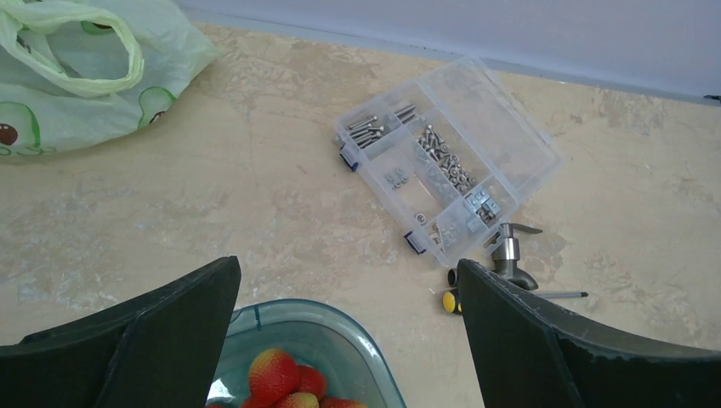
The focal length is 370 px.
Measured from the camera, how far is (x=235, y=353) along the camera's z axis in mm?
281

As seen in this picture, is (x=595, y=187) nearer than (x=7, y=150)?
No

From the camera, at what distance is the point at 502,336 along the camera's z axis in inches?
3.96

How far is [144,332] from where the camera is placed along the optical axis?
0.083m

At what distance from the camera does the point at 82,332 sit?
0.074m

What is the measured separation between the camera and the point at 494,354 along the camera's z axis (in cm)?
10.6

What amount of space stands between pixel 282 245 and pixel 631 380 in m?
0.338

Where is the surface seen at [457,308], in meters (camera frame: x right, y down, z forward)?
(0.094, 0.104, 0.376)

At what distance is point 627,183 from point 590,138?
8.3cm

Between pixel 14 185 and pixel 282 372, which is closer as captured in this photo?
pixel 282 372

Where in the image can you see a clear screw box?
(443, 161)

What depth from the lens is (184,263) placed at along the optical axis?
1.105ft

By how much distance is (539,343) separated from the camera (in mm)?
80

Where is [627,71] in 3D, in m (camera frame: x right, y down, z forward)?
(0.451, -0.234, 0.624)

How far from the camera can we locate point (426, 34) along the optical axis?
1.729 feet

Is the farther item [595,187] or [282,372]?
[595,187]

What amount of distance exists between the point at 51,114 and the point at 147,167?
8.3 centimetres

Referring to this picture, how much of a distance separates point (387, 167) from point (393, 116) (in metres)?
0.066
